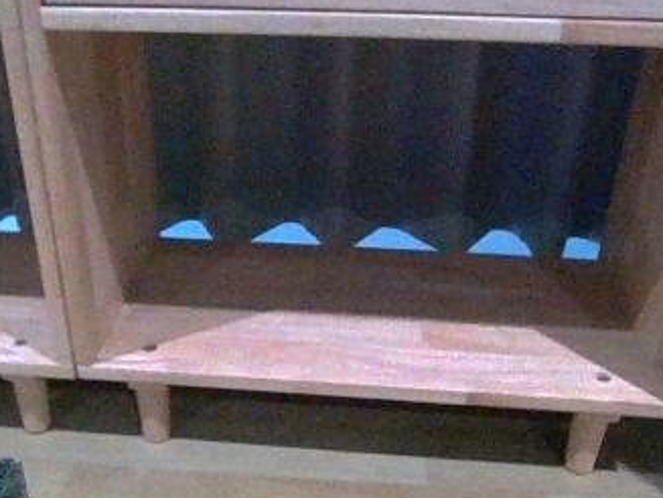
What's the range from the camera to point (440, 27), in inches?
Around 24.0 in.

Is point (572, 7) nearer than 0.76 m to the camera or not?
yes

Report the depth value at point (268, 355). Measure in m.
0.838 m from the camera.

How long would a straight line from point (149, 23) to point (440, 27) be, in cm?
Just about 22.0 cm.

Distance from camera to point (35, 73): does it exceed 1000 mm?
no

